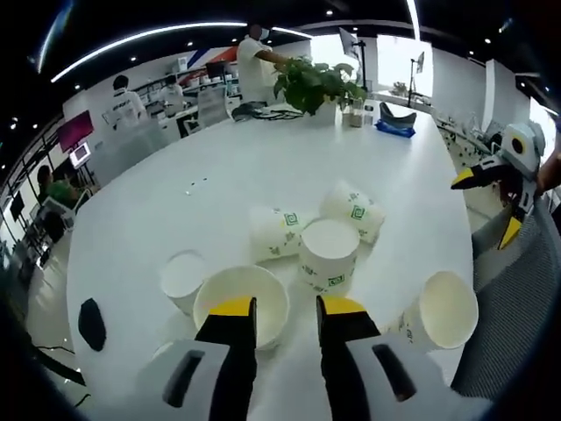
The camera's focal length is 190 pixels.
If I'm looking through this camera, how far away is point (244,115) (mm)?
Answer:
920 mm
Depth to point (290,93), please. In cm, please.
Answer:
66.5 cm
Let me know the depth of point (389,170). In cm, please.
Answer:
40.0 cm
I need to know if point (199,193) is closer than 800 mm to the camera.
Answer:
Yep
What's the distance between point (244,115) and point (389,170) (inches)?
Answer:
32.6 in
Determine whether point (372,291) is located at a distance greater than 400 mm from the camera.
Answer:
Nope
